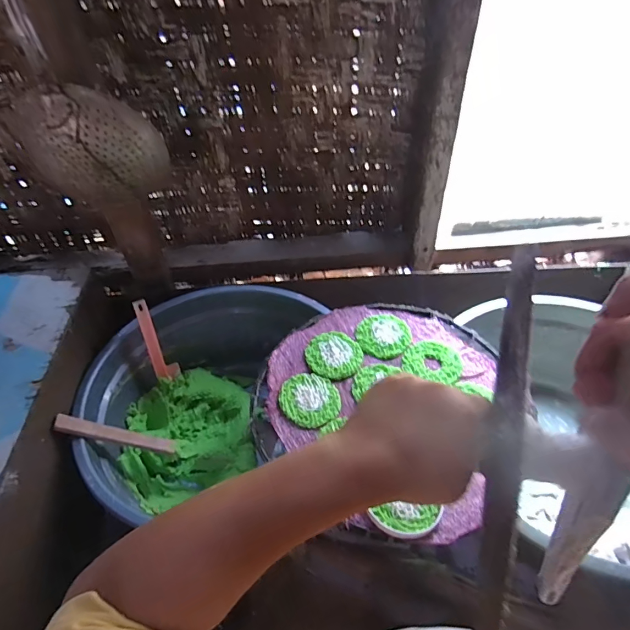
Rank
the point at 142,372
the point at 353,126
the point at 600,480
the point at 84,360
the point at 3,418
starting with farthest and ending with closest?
the point at 353,126 > the point at 142,372 > the point at 84,360 > the point at 3,418 > the point at 600,480

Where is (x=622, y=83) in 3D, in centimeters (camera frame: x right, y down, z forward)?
(58.7, -43.2, 87.6)

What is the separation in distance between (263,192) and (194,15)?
282 mm

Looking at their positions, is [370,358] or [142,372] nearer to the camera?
[370,358]

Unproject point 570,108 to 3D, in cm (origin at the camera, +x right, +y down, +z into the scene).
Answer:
(55.6, -44.0, 98.9)

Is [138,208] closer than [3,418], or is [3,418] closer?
[3,418]

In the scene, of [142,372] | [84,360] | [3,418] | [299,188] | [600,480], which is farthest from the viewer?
[299,188]

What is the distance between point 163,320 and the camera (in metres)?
0.71

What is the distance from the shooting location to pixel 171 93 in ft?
2.31

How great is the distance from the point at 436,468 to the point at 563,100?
1042 mm

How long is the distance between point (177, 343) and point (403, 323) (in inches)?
15.91

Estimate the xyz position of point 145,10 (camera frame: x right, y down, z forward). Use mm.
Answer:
(-240, -418, 630)

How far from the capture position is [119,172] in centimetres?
57.0

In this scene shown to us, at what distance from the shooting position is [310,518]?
24.1 centimetres

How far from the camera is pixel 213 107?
2.391 ft

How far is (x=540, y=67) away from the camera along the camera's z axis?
991 millimetres

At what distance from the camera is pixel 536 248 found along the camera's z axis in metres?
0.98

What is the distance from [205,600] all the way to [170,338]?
56.7 centimetres

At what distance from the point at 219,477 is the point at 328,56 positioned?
67.4 cm

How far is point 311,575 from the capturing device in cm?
54.7

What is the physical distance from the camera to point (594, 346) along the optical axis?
0.23 m

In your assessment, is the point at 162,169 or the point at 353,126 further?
the point at 353,126

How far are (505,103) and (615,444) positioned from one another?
3.603ft
